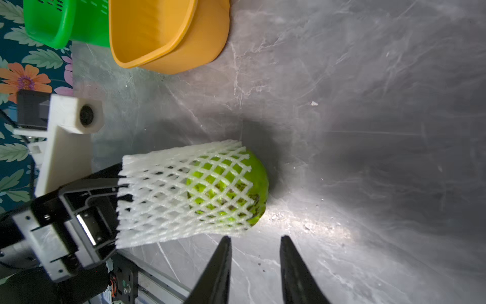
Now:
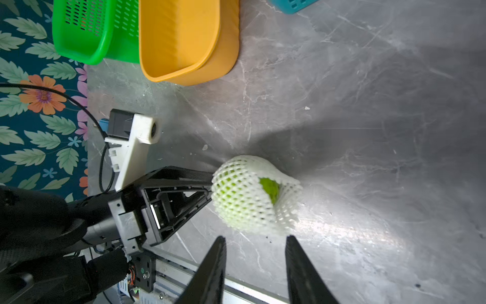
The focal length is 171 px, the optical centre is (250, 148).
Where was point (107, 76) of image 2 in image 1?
[91, 65]
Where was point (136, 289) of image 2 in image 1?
[118, 302]
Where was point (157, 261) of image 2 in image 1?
[139, 273]
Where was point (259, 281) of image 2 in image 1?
out of view
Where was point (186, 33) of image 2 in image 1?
[170, 11]
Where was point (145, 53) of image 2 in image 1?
[116, 34]
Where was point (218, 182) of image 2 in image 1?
moved
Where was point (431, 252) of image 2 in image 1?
out of view
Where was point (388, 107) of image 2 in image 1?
[432, 104]
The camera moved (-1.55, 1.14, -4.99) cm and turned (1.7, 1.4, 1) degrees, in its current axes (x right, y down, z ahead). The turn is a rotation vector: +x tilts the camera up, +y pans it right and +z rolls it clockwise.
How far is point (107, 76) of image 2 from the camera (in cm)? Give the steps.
Same point in image 1: (91, 65)
Lens distortion: small, but non-square pixels can throw off triangulation
Estimated depth ~ 46.6 cm
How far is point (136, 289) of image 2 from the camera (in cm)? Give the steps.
Same point in image 1: (118, 302)
Lens distortion: small, but non-square pixels can throw off triangulation
Estimated depth ~ 36.6 cm
